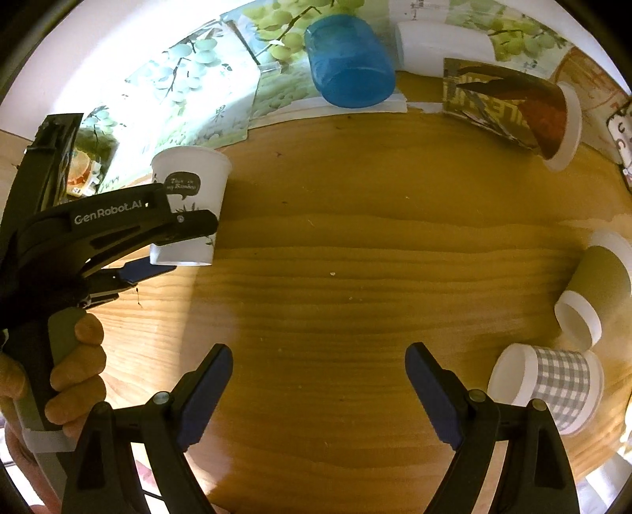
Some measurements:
Between the point at (372, 404) and the point at (231, 131), the one more in the foreground is the point at (372, 404).
In this photo, of the point at (358, 206) and the point at (512, 365), the one closer to the camera is the point at (512, 365).
The distance from the point at (372, 404) to the point at (231, 131) is 284 millimeters.
Given the point at (228, 457) and the point at (153, 163), the farther one from the lens is the point at (228, 457).
From the viewpoint of this photo, the point at (249, 290) is 192 millimeters away.
